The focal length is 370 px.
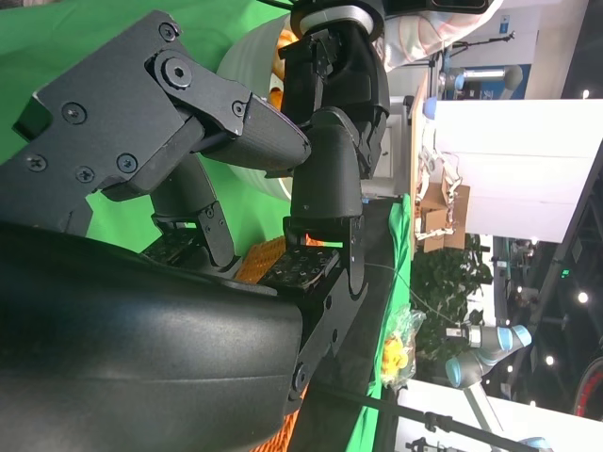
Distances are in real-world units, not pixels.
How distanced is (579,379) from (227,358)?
223.90 inches

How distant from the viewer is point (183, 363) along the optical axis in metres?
0.063

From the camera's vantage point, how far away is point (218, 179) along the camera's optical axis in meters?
0.423

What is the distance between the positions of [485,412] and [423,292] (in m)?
2.672

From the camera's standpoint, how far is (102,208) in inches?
11.00

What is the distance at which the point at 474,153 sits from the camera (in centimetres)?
222.3

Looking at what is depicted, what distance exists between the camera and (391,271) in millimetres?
1184

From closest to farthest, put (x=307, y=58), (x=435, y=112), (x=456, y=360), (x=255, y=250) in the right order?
(x=307, y=58) < (x=255, y=250) < (x=456, y=360) < (x=435, y=112)

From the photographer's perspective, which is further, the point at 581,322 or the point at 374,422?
the point at 581,322

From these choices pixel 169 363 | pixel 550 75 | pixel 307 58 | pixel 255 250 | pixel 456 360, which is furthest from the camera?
pixel 550 75

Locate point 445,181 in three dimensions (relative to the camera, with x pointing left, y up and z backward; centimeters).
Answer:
(-83.9, 26.4, -221.0)

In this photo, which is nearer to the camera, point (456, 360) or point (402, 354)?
point (402, 354)

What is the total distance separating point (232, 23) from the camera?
41.1cm

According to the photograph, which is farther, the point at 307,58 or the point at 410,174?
the point at 410,174

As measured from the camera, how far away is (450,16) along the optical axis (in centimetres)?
29.4

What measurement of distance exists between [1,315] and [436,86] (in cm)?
264.9

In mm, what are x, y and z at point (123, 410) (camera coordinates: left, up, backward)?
(28, -29, -56)

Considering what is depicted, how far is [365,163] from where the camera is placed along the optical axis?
0.267m

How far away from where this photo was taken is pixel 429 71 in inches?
85.69

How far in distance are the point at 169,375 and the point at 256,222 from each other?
46.0 centimetres

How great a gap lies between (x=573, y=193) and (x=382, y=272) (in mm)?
1755

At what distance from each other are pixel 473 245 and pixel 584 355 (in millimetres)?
2047

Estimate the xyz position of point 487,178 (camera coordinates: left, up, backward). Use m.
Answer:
(-1.137, 0.292, -2.288)
